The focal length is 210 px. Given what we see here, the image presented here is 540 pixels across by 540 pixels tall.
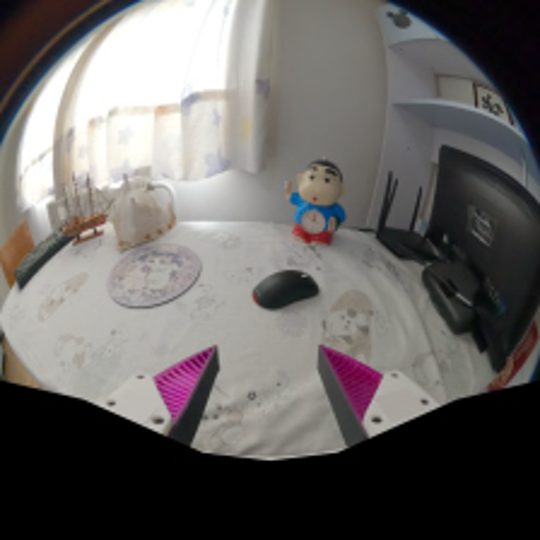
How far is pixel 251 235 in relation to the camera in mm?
573

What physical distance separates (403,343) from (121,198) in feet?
2.423

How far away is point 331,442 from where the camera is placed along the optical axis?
0.592 feet

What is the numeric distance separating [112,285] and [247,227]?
1.314ft

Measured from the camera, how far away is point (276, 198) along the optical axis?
0.842m

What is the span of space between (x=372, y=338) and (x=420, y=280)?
0.944 ft

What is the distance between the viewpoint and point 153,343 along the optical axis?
0.897 feet

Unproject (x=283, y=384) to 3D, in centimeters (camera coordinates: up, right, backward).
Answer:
(-15.4, 1.7, -25.1)

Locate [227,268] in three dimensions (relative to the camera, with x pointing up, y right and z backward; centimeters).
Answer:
(0.1, -9.0, -44.4)

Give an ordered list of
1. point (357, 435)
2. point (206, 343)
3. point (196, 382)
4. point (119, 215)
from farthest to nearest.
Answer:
point (119, 215)
point (206, 343)
point (196, 382)
point (357, 435)

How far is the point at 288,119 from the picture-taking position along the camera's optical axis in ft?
2.129

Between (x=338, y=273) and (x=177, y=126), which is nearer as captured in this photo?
(x=338, y=273)

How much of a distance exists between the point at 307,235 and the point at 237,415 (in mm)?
458

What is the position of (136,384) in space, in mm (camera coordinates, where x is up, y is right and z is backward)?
(-62, -72, -83)

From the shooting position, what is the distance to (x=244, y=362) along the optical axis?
27.4 cm

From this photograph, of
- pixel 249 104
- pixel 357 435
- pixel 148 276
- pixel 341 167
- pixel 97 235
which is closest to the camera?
pixel 357 435

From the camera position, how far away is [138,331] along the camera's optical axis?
11.20 inches

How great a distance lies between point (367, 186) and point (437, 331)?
2.177 ft

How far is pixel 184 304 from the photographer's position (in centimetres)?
34.8

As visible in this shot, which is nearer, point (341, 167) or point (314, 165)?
point (314, 165)

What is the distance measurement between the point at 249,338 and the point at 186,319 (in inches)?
4.31

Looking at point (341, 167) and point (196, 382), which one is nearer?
point (196, 382)

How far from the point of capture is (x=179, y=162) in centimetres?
64.1
